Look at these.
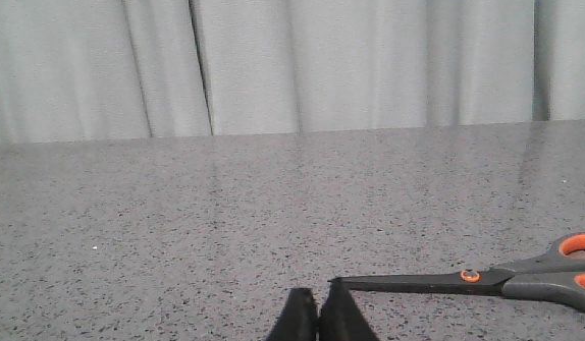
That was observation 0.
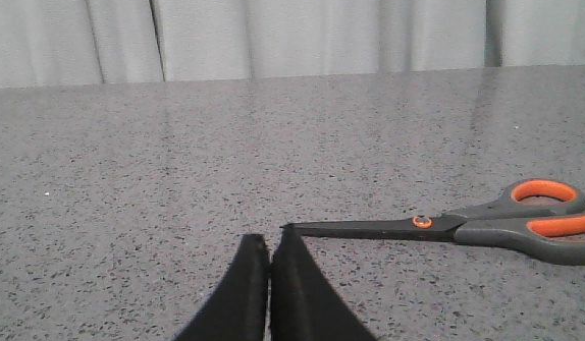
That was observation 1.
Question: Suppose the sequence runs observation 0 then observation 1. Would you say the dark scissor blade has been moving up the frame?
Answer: Yes

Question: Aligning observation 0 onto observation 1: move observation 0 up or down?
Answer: Up

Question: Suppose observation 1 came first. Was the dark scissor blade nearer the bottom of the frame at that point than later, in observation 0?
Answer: No

